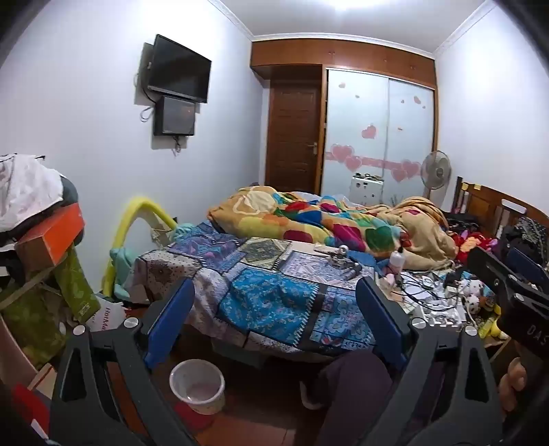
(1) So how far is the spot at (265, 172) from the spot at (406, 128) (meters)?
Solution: My estimate is 2.26 m.
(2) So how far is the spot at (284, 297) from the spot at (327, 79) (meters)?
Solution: My estimate is 2.60 m.
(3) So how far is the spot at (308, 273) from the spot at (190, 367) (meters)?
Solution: My estimate is 0.54 m.
